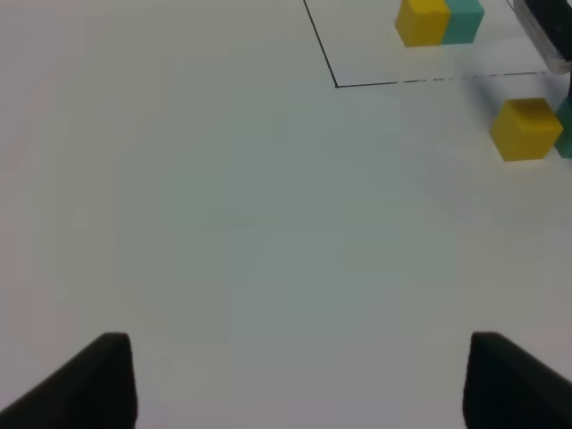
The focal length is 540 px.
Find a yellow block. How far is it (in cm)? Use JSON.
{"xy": [422, 21], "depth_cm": 54.2}
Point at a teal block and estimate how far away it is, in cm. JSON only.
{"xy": [563, 145], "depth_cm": 47.2}
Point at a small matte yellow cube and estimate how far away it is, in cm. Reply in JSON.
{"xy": [525, 130], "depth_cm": 45.0}
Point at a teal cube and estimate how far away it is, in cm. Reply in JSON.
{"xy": [471, 17], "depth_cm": 54.9}
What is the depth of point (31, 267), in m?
0.38
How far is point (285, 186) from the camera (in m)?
0.44
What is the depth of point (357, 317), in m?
0.37
